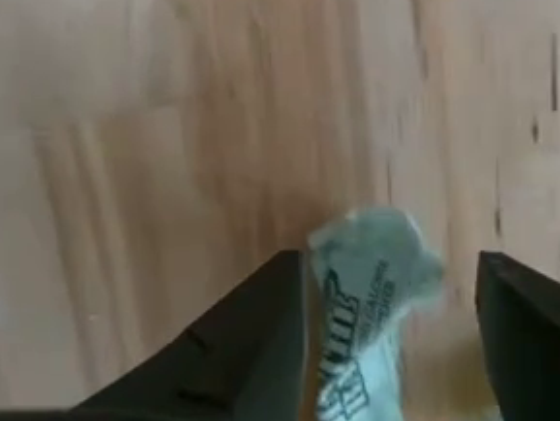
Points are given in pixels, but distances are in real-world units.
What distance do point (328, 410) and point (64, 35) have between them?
0.265 ft

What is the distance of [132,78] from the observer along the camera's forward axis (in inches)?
4.34

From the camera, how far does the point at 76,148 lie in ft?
0.375

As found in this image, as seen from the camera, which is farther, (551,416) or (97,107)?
(97,107)

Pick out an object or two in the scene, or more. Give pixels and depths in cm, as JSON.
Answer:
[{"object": "crumpled green-and-white packet", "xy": [359, 324], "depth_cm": 11.8}]

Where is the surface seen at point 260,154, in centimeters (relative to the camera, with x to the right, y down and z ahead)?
(-0.3, -1.0, 11.5)

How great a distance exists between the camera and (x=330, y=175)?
0.380 feet

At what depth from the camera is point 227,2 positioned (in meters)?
0.106

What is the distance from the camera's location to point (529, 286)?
0.286ft

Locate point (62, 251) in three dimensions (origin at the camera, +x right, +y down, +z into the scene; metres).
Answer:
(-0.040, 0.007, 0.121)

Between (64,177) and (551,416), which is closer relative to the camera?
(551,416)

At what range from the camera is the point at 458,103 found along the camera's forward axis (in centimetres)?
11.1

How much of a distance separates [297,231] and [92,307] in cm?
4.2

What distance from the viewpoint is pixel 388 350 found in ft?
0.392

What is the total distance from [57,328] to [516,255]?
90mm

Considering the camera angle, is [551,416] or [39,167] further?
[39,167]

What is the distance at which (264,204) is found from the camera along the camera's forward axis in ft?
0.386
